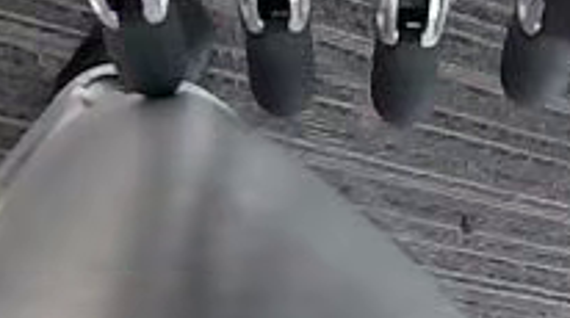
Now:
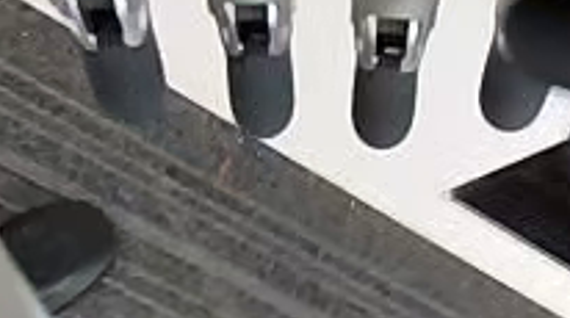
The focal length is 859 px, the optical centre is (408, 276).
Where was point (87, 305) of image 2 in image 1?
hidden
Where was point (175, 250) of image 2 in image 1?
hidden
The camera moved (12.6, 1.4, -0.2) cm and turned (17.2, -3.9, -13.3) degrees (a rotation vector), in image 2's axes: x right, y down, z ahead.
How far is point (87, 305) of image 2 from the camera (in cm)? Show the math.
In image 1: hidden, so can't triangulate
Depth ≈ 55.4 cm
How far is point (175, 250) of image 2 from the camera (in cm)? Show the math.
In image 1: hidden, so can't triangulate
Depth ≈ 57.1 cm
